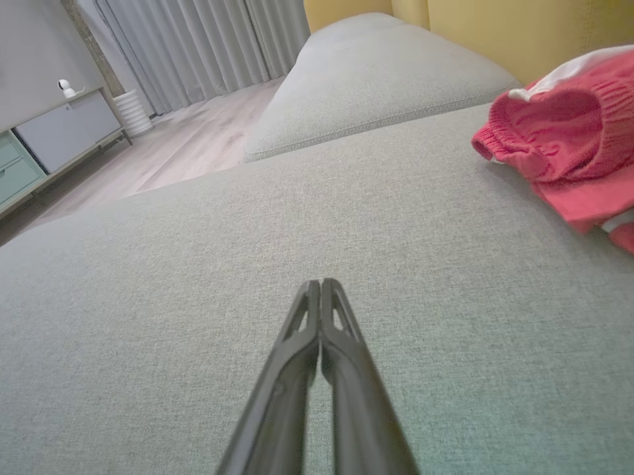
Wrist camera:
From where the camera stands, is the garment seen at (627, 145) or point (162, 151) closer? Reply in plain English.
In the comparison between the garment seen at (627, 145) and point (162, 151), the closer to the camera is the garment seen at (627, 145).
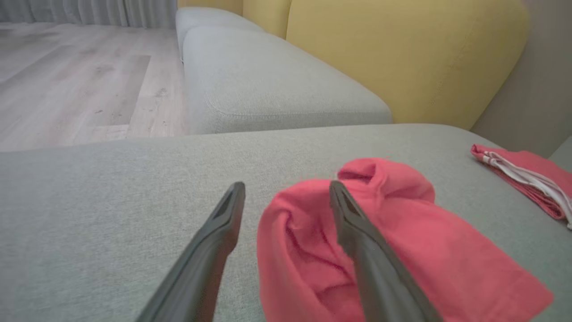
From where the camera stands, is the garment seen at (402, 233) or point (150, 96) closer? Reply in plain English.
In the comparison between the garment seen at (402, 233) and point (150, 96), the closer to the camera is the garment seen at (402, 233).
